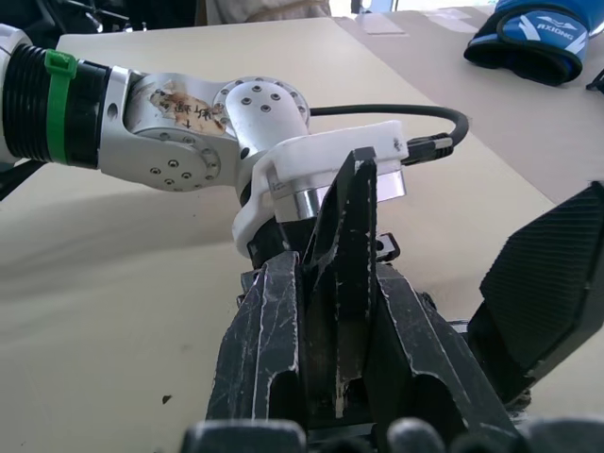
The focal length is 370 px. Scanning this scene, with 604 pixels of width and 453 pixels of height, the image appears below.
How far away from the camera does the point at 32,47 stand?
6.72 inches

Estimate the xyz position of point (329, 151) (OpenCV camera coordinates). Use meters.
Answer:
(0.008, -0.024, 0.130)

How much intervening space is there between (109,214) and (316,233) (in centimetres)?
22.4

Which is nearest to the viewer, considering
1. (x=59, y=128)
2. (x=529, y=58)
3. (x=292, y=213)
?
(x=292, y=213)

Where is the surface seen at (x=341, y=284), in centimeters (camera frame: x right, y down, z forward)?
(0.7, 1.2, 7.0)

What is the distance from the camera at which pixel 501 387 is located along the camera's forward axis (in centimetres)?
10.9

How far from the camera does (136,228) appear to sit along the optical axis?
248 mm

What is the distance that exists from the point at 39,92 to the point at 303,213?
0.448 feet

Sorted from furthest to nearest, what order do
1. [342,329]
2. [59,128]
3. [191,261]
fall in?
1. [191,261]
2. [59,128]
3. [342,329]

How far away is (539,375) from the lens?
0.10m

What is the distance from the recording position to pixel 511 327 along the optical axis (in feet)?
0.34

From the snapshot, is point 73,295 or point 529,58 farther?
point 529,58

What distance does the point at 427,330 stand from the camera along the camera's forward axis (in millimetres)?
65

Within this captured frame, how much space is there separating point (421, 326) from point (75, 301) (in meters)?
0.20

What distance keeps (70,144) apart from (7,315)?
0.327ft

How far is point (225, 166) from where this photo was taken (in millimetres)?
209

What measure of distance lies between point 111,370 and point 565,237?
19.1 cm

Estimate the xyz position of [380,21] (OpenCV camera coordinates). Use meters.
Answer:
(0.121, -0.324, 0.603)

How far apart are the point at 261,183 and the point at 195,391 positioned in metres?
0.10

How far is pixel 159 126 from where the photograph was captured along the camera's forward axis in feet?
0.60

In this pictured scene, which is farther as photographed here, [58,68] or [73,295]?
[73,295]

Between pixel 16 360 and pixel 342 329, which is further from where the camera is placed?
pixel 16 360

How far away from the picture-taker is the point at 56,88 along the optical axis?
6.66 inches
